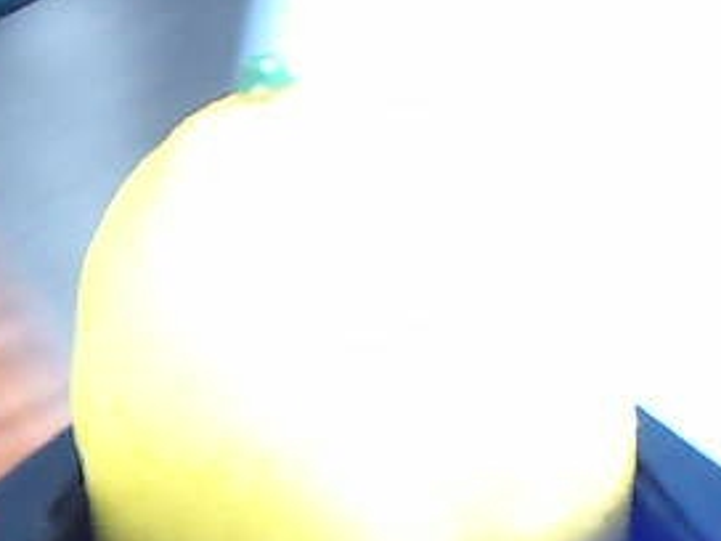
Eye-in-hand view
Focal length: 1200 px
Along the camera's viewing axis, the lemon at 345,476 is 9.6 cm out.
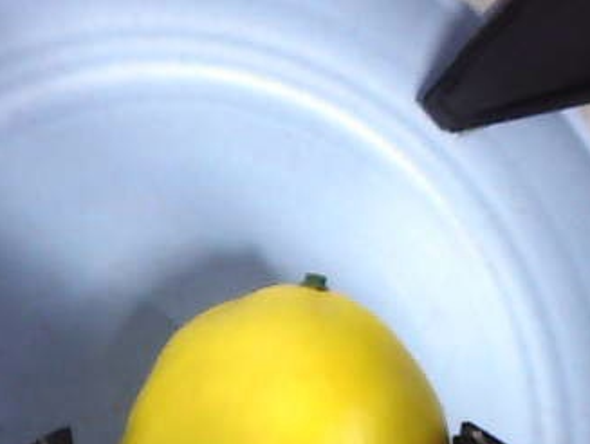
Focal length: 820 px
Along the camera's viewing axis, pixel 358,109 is 19.7 cm out.
